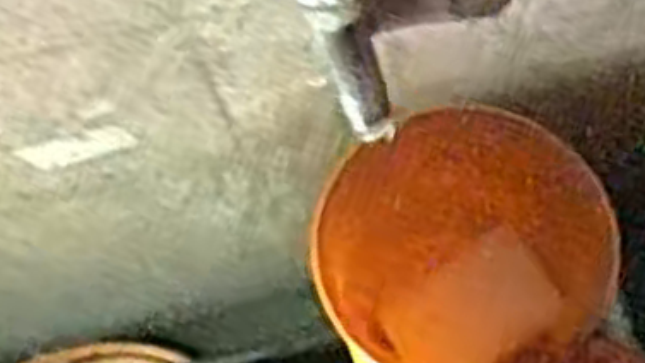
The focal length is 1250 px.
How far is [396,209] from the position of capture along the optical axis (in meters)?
0.645

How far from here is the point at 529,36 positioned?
31.25 inches

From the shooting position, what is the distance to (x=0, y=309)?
1.262 m

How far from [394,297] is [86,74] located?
0.209 m

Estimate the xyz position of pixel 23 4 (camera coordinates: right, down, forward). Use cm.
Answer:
(-13.9, -8.4, 60.9)

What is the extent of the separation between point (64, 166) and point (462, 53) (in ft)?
0.870

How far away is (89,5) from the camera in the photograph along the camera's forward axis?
2.053 ft

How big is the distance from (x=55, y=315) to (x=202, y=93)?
1.920ft

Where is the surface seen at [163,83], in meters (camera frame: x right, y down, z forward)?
(-0.090, -0.057, 0.736)

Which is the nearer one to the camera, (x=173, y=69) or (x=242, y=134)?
(x=173, y=69)

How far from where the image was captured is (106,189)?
2.920 ft

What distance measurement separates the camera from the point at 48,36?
25.60 inches

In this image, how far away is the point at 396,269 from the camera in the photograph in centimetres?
66.0

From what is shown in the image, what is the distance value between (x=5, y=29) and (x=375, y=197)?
7.78 inches

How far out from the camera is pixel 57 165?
82.2 cm

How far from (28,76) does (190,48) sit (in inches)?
3.41

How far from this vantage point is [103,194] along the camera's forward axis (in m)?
0.897

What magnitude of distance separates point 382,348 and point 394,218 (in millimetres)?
73

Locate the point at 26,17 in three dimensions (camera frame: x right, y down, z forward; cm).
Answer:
(-14.1, -7.9, 62.4)
